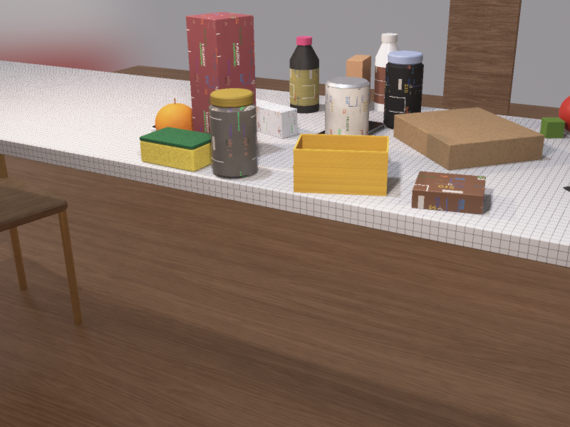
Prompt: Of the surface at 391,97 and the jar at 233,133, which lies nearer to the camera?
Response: the jar at 233,133

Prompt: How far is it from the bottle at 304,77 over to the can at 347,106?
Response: 32.7 centimeters

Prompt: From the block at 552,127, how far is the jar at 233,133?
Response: 55.2 centimeters

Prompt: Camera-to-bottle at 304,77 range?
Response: 131.1 centimeters

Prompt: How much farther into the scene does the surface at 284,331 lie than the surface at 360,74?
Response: 105.3 centimeters

